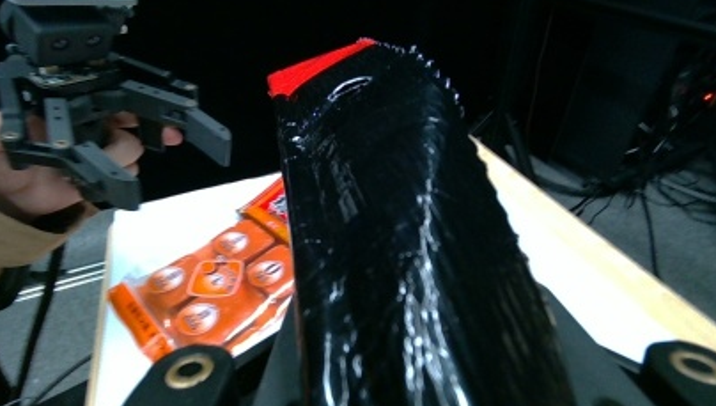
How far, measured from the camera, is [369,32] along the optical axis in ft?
4.035

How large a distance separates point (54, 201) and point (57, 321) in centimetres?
116.2

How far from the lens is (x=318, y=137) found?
90mm

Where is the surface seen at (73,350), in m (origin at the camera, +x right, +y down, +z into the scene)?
(-0.810, 0.419, 1.103)

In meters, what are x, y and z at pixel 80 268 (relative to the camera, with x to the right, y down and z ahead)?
(-0.949, 0.225, 1.326)

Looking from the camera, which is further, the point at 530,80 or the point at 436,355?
the point at 530,80

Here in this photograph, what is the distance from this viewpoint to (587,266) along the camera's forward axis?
435 mm

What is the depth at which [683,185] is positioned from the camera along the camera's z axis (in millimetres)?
1612

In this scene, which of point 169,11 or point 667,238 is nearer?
point 169,11

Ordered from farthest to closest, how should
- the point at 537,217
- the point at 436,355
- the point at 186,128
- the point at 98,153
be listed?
the point at 537,217, the point at 186,128, the point at 98,153, the point at 436,355

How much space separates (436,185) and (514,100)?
156.5 centimetres

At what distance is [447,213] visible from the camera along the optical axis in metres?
0.067

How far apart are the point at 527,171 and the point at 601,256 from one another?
1049mm

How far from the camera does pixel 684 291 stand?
3.928ft

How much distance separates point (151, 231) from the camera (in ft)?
1.620

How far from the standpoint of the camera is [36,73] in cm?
23.0

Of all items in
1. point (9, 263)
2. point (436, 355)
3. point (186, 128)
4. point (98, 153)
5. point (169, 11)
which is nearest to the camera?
point (436, 355)

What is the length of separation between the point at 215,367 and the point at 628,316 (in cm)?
44.5

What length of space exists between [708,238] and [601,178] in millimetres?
402

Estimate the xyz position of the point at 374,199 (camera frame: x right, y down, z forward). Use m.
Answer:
(0.003, -0.001, 0.071)

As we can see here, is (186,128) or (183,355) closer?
(183,355)

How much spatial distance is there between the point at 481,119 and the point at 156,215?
4.408 ft

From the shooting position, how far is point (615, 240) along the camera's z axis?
137.5cm
